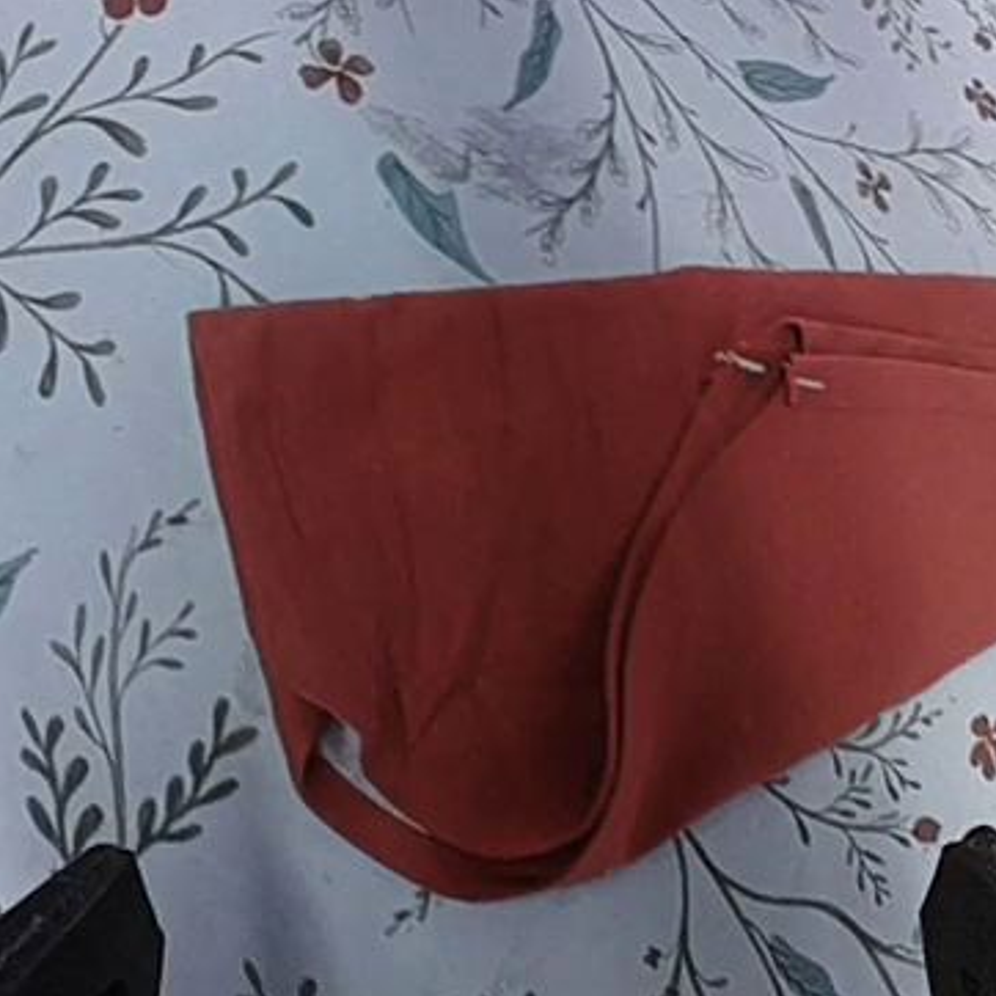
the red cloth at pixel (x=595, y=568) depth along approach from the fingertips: 7.4 centimeters
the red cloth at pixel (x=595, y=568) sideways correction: Right 1.0 centimeters
